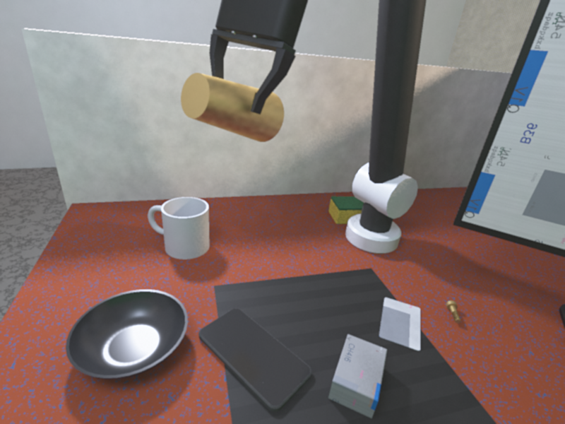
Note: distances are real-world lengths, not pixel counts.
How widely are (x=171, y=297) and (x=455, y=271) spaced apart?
499 millimetres

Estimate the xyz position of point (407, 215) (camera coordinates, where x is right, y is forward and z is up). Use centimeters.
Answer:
(30.5, 78.5, -0.8)

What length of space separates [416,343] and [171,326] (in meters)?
0.327

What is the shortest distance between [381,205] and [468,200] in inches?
5.78

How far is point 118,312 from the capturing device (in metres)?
0.422

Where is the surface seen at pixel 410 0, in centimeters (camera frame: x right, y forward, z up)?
(16.6, 41.7, 27.5)

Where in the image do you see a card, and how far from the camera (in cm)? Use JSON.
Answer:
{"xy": [400, 324], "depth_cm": 46.5}

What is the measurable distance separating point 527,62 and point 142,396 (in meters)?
0.577

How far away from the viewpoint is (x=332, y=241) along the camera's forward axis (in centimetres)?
64.9

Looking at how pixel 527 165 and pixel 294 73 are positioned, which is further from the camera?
pixel 294 73

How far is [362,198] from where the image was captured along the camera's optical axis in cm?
62.1

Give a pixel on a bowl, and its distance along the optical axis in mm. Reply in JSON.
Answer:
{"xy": [126, 334], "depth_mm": 405}

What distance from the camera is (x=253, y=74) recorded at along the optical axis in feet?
2.200

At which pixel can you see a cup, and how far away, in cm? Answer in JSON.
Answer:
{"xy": [231, 107], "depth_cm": 34.5}

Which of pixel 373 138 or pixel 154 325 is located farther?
pixel 373 138

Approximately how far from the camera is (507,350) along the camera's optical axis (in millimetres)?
441

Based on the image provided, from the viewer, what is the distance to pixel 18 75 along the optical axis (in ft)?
7.031

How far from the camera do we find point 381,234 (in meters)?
0.622

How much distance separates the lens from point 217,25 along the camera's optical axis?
0.367 metres

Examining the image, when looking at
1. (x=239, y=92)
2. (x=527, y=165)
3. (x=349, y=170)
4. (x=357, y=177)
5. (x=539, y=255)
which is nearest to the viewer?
(x=239, y=92)

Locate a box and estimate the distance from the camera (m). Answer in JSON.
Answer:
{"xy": [359, 376], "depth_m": 0.351}
